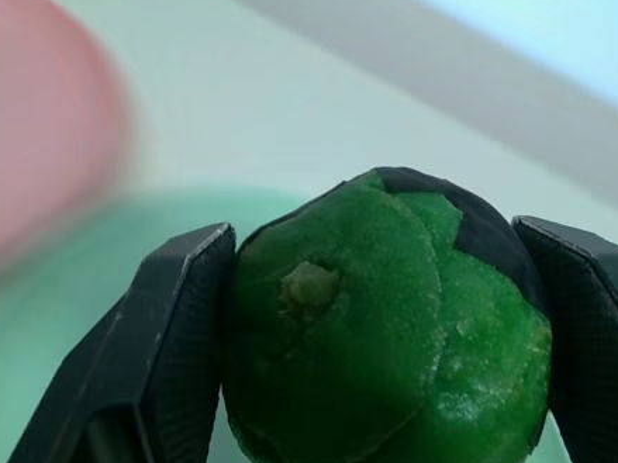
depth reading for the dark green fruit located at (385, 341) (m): 0.07
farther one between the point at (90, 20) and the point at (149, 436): point at (90, 20)
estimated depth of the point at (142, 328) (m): 0.07
